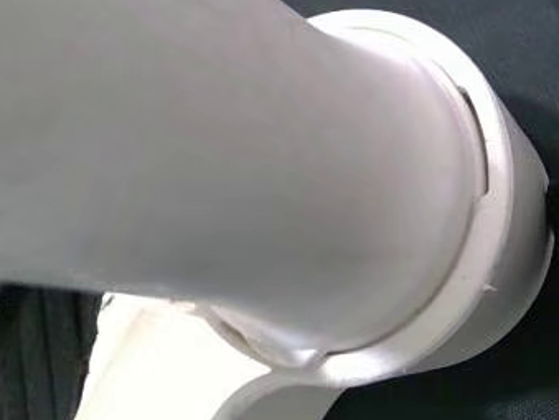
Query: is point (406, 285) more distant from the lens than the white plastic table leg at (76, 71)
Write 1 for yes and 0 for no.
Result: 1
